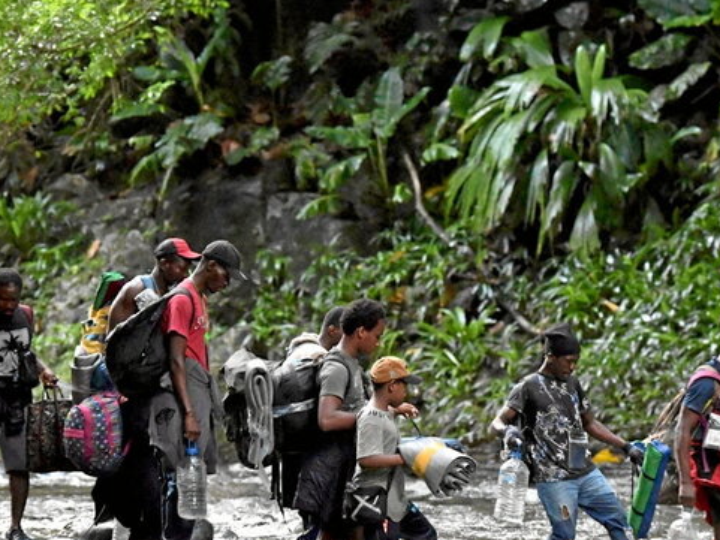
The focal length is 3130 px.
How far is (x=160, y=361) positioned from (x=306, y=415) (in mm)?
862

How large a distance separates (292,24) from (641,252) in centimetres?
1243

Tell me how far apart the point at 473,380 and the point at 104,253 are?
10.5 metres

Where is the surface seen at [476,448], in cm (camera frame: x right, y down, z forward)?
(119, 182, 3188)

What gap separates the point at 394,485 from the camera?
16.1 m

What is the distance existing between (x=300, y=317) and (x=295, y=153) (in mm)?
3990

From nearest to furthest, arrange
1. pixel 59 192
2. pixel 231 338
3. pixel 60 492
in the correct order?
pixel 60 492
pixel 231 338
pixel 59 192

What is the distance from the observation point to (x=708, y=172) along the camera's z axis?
122ft

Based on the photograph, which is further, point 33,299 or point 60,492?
point 33,299

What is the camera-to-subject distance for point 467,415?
32713 millimetres

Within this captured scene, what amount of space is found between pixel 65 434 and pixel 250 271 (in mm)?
24549

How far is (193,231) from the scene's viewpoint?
4298cm

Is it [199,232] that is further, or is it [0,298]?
[199,232]

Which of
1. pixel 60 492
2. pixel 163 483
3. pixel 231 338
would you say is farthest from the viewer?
pixel 231 338

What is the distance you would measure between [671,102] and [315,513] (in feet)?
75.7

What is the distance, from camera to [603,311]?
1364 inches

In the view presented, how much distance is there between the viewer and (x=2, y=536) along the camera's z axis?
21.4 meters

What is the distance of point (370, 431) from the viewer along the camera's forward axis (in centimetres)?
1587

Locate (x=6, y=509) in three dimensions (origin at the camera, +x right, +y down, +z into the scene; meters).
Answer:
(-2.95, 2.00, 26.13)

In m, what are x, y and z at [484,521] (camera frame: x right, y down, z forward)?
(0.95, 1.92, 23.82)

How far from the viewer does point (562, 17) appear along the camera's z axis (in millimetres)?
41780

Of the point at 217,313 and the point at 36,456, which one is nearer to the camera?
the point at 36,456

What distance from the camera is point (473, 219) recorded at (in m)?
38.2
